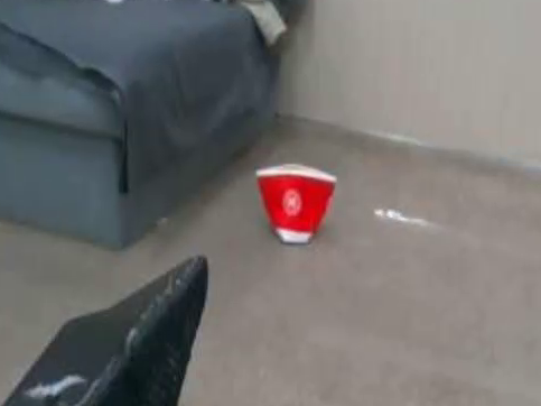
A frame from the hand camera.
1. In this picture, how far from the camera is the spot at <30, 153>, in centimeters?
102.4 centimeters.
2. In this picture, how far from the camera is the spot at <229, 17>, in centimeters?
122.5 centimeters.
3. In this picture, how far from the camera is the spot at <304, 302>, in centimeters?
89.9 centimeters.
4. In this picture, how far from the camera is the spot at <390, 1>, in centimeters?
147.5 centimeters.
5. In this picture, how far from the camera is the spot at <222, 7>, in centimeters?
125.3 centimeters.
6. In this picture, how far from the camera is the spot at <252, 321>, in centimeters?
85.1 centimeters.
